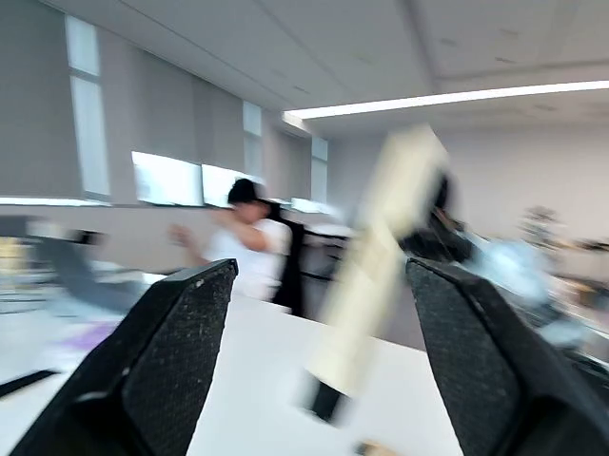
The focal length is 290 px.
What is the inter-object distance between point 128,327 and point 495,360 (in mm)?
72

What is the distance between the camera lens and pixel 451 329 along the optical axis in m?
0.070

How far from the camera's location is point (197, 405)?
0.074 meters

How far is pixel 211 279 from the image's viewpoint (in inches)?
3.18

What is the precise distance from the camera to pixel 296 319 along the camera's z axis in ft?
2.922

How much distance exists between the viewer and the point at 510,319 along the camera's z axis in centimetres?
5.9

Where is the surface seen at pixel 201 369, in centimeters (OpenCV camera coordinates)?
(-3.0, 3.2, 7.6)

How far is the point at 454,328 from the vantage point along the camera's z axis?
69 mm

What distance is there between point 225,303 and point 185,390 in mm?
31

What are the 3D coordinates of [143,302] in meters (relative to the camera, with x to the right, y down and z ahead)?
(-0.038, 0.012, 0.064)

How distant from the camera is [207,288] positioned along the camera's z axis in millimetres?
79

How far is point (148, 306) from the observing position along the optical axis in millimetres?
63

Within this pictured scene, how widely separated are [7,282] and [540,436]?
1377 mm

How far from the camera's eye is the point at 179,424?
2.55 inches

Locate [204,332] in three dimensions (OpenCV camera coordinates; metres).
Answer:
(-0.030, 0.023, 0.077)

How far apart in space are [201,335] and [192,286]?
0.046ft

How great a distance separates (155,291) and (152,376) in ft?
0.064

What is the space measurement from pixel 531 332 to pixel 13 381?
79.0cm
